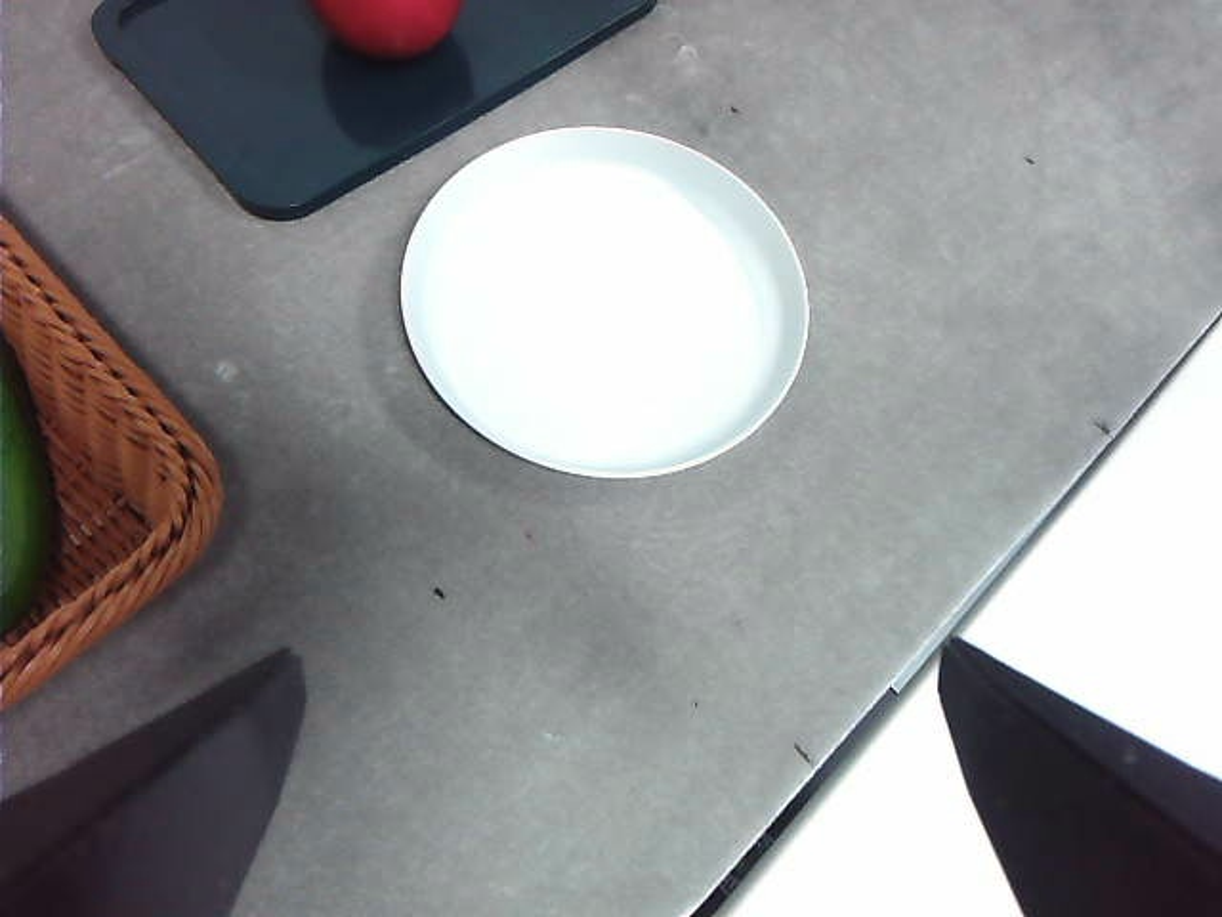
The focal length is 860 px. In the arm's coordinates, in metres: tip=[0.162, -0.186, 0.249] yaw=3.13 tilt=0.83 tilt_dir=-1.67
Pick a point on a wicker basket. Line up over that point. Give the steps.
Wicker basket: pixel (138, 478)
Going straight down, the gripper lands at: (576, 816)
Offset right in the picture ≈ -0.167 m
Offset up in the picture ≈ 0.114 m
Picture right, in the arm's axes = (cos(yaw), sin(yaw)) = (cos(3.13), sin(3.13)) = (-1.000, 0.012)
Picture up, in the arm's axes = (-sin(yaw), cos(yaw)) = (-0.012, -1.000)
Move = offset right × picture right + offset up × picture up = -0.167 × (-1.000, 0.012) + 0.114 × (-0.012, -1.000) = (0.166, -0.116) m
Goal = tip + move = (0.162, -0.186) + (0.166, -0.116) = (0.328, -0.302) m
Length of the move = √(0.166² + (-0.116)²) = 0.203 m
Already lined up (within 0.02 m)? 0.203 ≥ 0.02, so no
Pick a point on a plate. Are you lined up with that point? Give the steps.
Plate: pixel (608, 316)
Going straight down, the gripper lands at: (576, 816)
Offset right in the picture ≈ 0.010 m
Offset up in the picture ≈ 0.219 m
Picture right, in the arm's axes = (cos(yaw), sin(yaw)) = (cos(3.13), sin(3.13)) = (-1.000, 0.012)
Picture up, in the arm's axes = (-sin(yaw), cos(yaw)) = (-0.012, -1.000)
Move = offset right × picture right + offset up × picture up = 0.010 × (-1.000, 0.012) + 0.219 × (-0.012, -1.000) = (-0.013, -0.219) m
Goal = tip + move = (0.162, -0.186) + (-0.013, -0.219) = (0.149, -0.405) m
Length of the move = √((-0.013)² + (-0.219)²) = 0.219 m
Lined up (within 0.02 m)? 0.219 ≥ 0.02, so no
